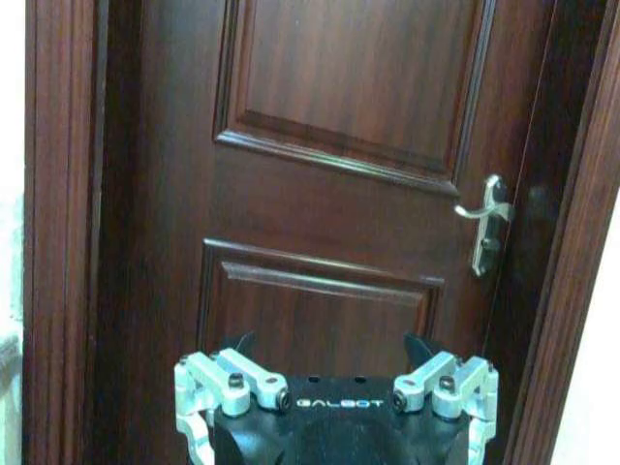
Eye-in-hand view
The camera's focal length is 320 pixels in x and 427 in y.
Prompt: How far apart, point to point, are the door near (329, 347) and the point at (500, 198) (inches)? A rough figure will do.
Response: Approximately 15 inches.

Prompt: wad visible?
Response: No

